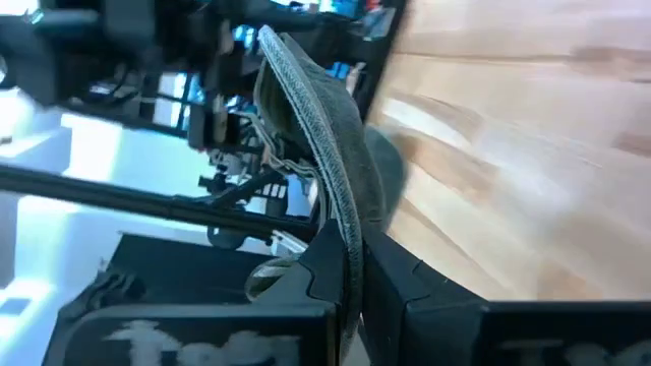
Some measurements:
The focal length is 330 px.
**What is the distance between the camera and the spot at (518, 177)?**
0.285 meters

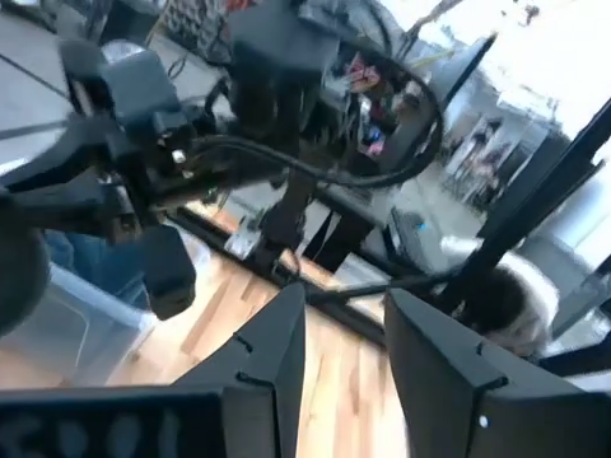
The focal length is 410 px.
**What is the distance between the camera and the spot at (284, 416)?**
0.070 meters

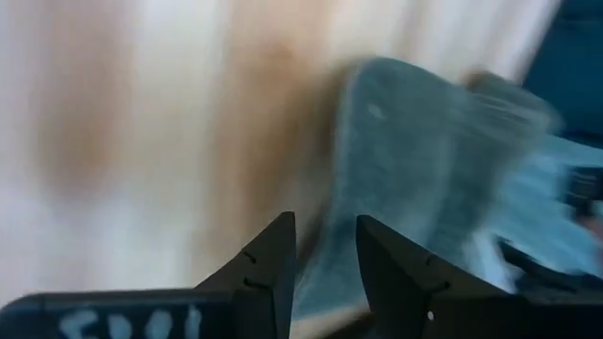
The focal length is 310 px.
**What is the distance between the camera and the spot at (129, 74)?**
0.085 meters

